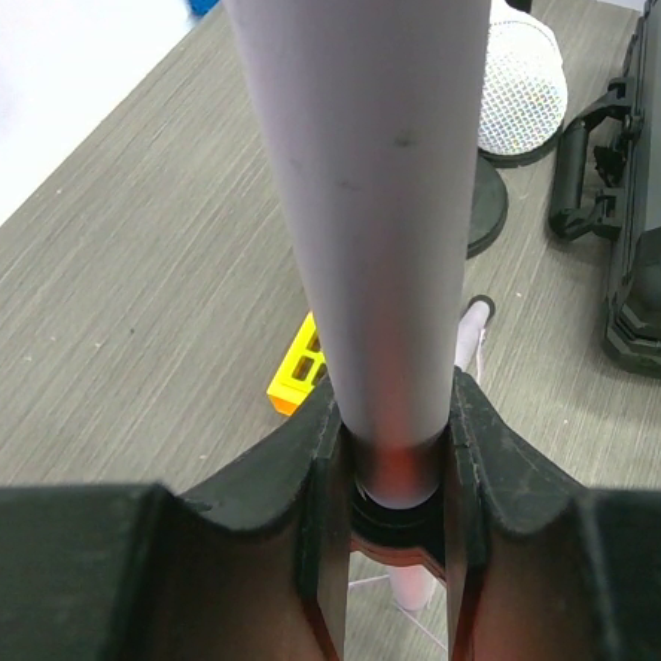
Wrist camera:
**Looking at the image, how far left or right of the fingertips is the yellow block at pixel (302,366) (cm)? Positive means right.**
-6.5

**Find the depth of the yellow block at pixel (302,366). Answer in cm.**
42.6

